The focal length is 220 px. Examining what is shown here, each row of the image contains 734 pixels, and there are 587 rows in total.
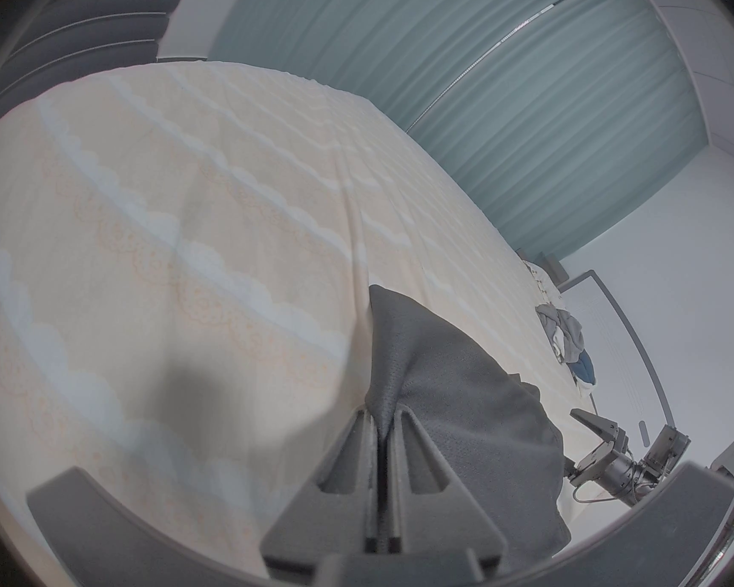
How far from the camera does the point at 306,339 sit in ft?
0.35

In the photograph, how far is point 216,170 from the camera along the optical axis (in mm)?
121

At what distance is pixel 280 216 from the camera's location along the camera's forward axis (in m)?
0.14

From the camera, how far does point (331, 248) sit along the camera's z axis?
0.15m

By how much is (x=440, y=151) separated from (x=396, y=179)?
123.2 centimetres

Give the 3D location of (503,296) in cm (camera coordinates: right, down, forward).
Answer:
(29.7, 0.5, 43.0)

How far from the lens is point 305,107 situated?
29.1 cm

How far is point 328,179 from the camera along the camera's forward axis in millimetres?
204

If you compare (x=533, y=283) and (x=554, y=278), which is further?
(x=554, y=278)

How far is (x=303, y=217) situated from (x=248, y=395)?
0.397ft

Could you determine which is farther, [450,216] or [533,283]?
[533,283]

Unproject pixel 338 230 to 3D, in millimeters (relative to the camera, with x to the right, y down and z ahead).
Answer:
(-23, -49, 170)

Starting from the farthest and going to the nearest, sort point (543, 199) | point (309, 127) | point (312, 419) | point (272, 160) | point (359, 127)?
point (543, 199), point (359, 127), point (309, 127), point (272, 160), point (312, 419)

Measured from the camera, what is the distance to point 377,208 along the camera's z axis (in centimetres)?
23.8

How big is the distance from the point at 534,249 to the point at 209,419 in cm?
223.6

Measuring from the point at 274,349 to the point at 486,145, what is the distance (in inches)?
65.65

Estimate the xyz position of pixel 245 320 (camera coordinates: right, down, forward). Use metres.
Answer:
(-0.054, 0.012, 0.091)

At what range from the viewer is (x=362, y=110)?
62.0 cm

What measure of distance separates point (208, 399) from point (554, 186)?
1.99 meters

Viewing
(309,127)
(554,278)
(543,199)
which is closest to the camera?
(309,127)

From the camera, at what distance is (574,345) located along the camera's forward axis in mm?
567

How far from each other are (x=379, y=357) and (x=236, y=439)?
7.7 cm

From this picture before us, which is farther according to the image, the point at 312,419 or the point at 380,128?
the point at 380,128
